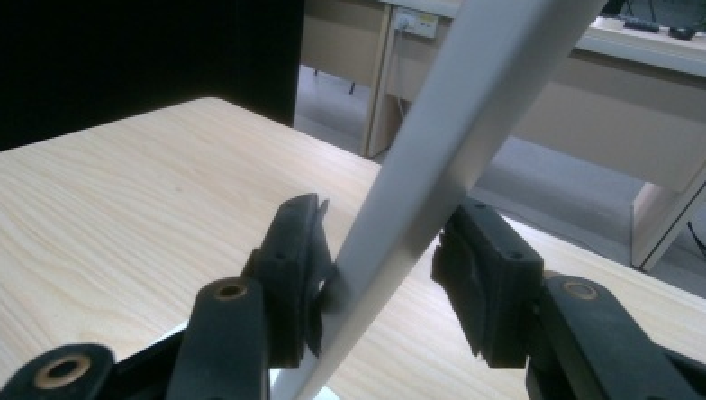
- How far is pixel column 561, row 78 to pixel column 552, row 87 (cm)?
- 4.1 cm.
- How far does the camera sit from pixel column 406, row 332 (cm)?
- 29.5 cm.
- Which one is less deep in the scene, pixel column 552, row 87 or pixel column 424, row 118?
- Pixel column 424, row 118.
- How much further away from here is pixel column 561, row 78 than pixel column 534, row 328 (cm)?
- 125.7 cm.
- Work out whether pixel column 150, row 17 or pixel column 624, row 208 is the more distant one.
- Pixel column 624, row 208.
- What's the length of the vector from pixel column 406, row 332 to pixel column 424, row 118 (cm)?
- 26.2 cm.
